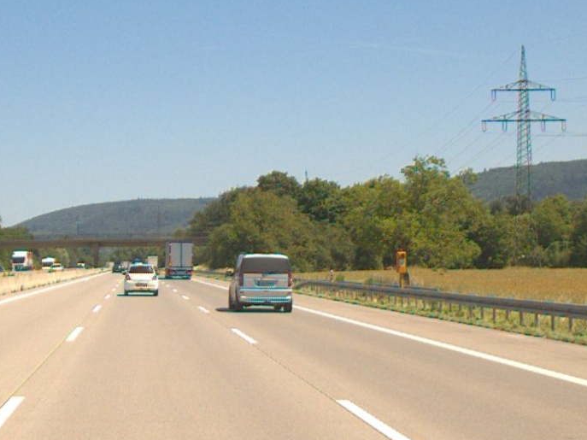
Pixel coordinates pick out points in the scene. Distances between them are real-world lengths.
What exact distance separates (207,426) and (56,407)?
7.65ft

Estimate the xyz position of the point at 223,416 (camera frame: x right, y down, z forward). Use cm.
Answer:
(-71, 189, 1386)

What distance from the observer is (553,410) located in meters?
15.0

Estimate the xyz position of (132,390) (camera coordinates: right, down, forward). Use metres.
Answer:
(-1.95, 1.98, 16.64)

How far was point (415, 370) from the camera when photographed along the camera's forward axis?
20376mm

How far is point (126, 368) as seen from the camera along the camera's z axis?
65.0ft

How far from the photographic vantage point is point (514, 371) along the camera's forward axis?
20.4 m

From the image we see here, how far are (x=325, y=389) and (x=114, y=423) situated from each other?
4.43 metres

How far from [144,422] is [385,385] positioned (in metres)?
5.27

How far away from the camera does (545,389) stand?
58.3 feet

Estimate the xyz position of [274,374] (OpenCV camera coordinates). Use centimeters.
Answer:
(-27, 207, 1927)

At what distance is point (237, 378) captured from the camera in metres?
18.3

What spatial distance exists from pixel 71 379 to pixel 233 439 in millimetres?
6282

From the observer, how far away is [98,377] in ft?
60.8

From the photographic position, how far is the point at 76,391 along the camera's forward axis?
640 inches

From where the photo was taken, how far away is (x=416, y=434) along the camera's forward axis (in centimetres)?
1273
